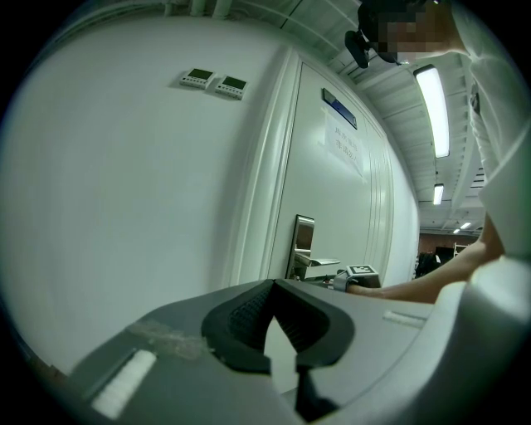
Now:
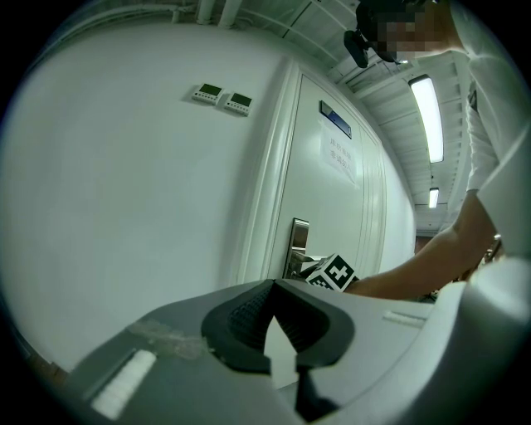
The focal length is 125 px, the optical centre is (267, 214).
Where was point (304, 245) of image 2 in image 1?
[308, 246]
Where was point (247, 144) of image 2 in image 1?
[241, 129]
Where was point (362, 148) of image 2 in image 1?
[368, 139]
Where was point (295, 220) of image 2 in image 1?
[299, 217]
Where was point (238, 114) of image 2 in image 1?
[231, 98]
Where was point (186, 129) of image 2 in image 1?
[171, 114]
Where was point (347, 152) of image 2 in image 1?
[353, 142]
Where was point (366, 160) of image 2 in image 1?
[372, 153]
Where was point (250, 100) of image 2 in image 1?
[244, 83]
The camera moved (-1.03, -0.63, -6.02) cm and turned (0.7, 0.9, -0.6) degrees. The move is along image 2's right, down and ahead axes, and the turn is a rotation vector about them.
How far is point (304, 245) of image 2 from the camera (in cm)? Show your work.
In image 1: (308, 246)
Lens distortion: small
With the camera's turn undone = (308, 246) rotated by (-0.7, -0.9, 0.6) degrees = (306, 248)
Shift in y = 248 - 245 = 3 px, too small to triangulate
Estimated depth: about 43.6 cm
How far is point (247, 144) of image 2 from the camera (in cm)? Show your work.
In image 1: (241, 129)
Lens distortion: too large to triangulate
Estimated depth: about 34.8 cm
